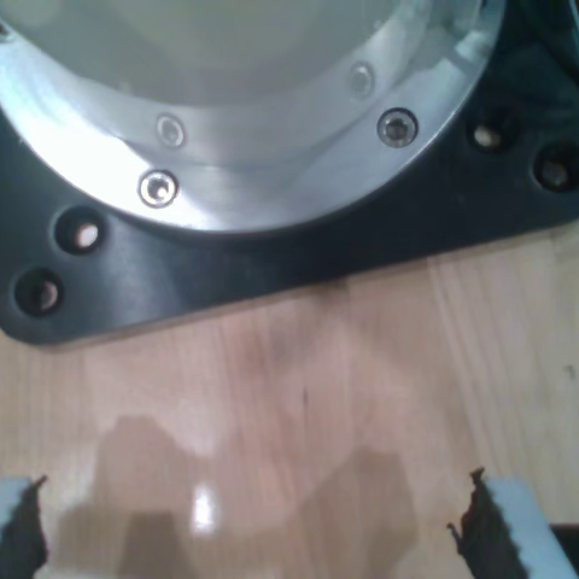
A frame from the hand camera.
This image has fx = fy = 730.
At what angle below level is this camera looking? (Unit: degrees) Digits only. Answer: 85
